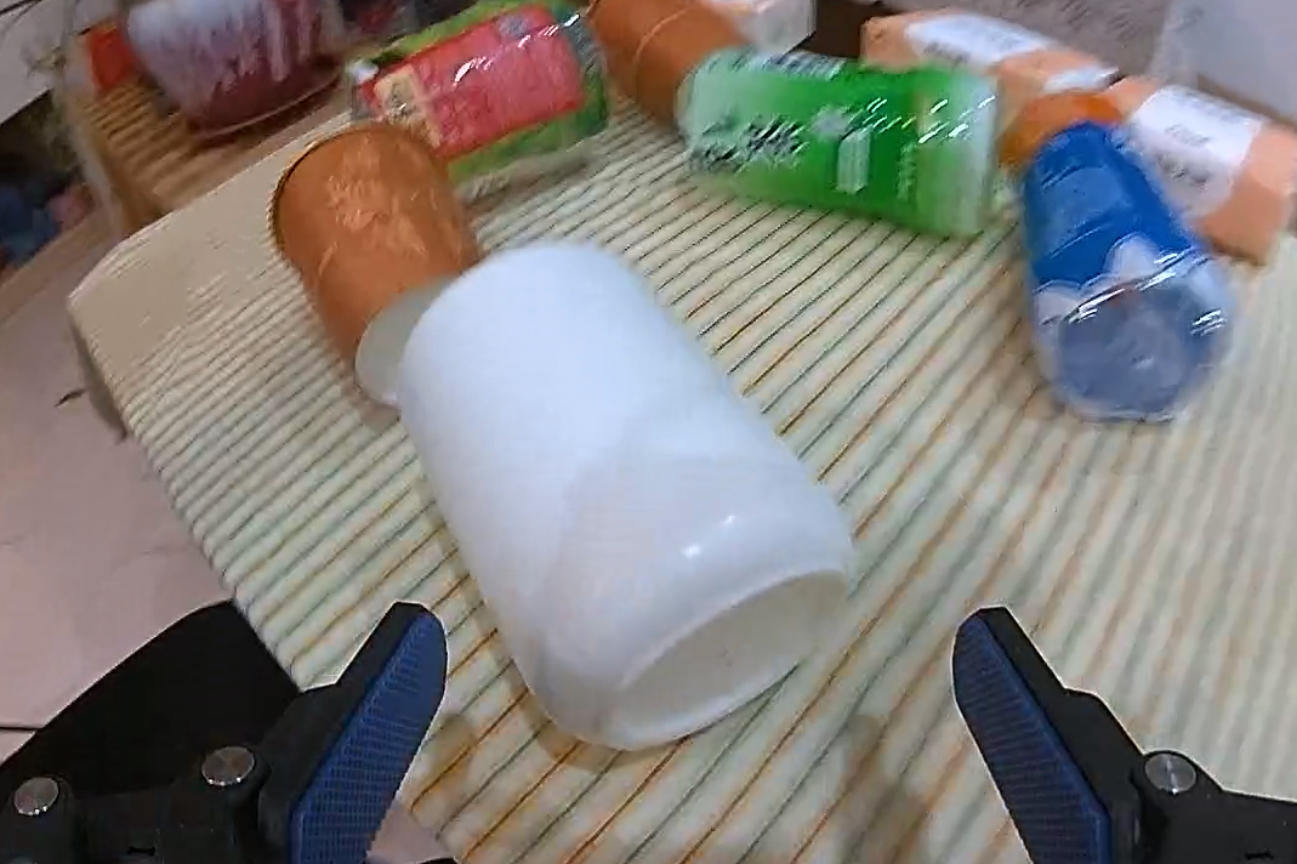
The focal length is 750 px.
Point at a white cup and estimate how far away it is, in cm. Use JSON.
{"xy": [655, 557], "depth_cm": 11.7}
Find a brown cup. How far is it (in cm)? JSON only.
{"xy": [373, 228], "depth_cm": 20.5}
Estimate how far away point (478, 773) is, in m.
0.155
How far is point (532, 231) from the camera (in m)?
0.299
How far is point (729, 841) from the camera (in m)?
0.144
